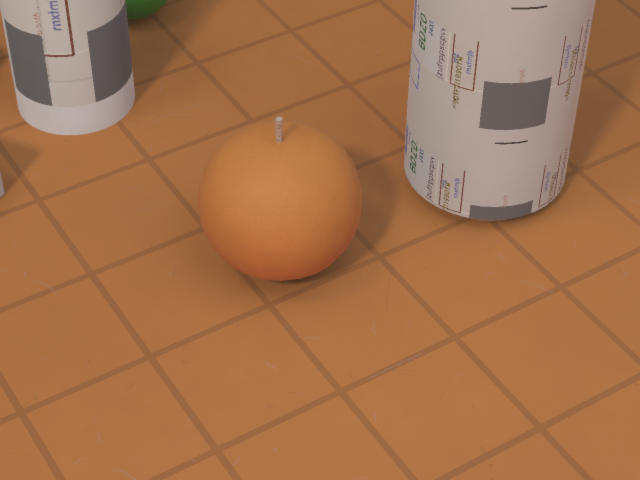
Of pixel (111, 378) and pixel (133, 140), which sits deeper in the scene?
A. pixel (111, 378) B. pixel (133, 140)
B
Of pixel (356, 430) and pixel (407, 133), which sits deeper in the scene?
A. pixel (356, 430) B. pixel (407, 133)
B
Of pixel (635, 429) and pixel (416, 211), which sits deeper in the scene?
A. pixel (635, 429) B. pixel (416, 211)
B
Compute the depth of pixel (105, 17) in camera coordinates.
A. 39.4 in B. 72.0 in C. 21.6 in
C
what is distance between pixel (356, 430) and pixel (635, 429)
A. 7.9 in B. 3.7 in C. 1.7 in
B
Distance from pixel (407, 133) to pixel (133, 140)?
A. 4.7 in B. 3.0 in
A
